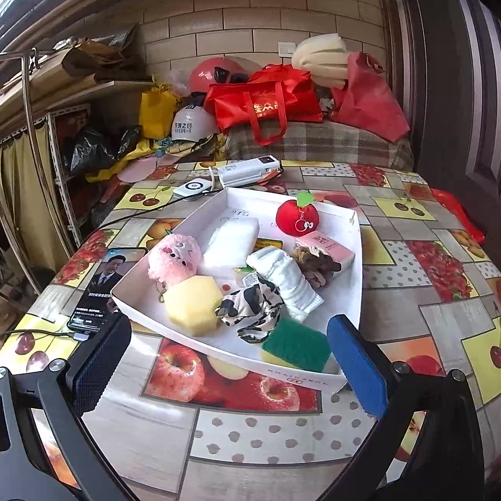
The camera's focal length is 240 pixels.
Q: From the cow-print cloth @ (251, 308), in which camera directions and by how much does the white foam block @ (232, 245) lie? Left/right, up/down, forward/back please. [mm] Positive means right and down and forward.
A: (-17, -63, +75)
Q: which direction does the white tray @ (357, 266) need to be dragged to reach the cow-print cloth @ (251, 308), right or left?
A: left
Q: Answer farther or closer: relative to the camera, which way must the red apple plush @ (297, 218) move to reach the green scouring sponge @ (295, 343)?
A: closer
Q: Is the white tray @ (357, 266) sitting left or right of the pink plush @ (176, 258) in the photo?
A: right
